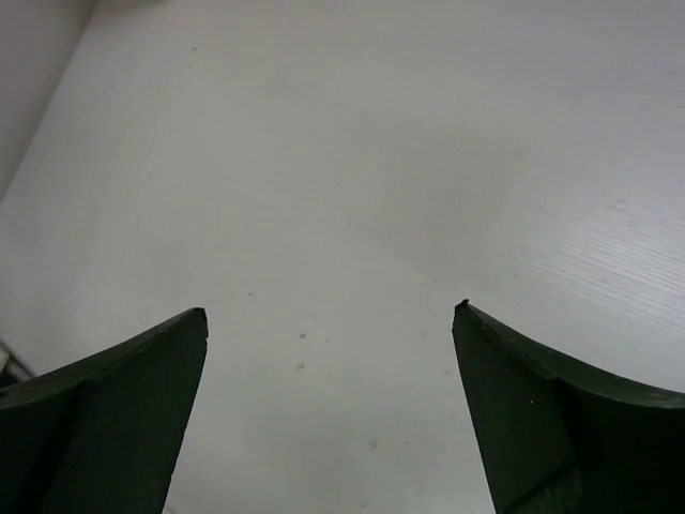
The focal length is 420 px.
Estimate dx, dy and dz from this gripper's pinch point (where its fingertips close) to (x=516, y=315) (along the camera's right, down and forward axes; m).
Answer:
(0.130, 0.021, 0.157)

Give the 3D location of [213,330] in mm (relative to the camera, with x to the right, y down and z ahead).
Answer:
(-128, 69, 413)

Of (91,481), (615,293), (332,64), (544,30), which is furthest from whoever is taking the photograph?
(332,64)

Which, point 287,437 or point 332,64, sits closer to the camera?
point 287,437

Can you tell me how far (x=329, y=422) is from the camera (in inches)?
13.70

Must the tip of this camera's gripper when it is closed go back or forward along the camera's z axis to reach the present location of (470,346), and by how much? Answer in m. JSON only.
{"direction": "back", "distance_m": 0.021}

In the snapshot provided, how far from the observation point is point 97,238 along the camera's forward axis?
0.508 meters

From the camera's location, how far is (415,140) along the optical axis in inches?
14.31

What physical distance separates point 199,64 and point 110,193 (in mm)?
189

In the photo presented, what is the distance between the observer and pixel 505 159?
1.083 feet

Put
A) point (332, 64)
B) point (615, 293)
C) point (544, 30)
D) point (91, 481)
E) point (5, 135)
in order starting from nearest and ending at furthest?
point (91, 481)
point (615, 293)
point (544, 30)
point (332, 64)
point (5, 135)

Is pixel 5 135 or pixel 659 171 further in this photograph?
pixel 5 135

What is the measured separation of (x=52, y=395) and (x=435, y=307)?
284mm

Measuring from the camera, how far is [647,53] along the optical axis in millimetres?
303

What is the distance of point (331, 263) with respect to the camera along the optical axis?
37.4 centimetres

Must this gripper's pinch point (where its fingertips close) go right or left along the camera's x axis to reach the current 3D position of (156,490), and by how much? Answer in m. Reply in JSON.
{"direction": "left", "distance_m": 0.044}

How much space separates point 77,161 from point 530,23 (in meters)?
0.550

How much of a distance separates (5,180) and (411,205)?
23.76 inches

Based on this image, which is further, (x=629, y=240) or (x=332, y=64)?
(x=332, y=64)

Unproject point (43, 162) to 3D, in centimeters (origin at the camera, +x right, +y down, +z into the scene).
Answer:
(-42.1, -13.7, 58.4)

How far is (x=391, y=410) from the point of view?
32.9 centimetres

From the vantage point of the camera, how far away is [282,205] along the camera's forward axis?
40.8 centimetres

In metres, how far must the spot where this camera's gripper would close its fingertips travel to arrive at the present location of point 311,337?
0.226

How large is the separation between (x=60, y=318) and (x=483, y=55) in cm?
54.5

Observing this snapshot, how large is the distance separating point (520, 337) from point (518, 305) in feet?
0.703

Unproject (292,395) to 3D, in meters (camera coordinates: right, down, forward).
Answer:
(-0.045, 0.117, 0.365)

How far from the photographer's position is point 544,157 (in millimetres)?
318
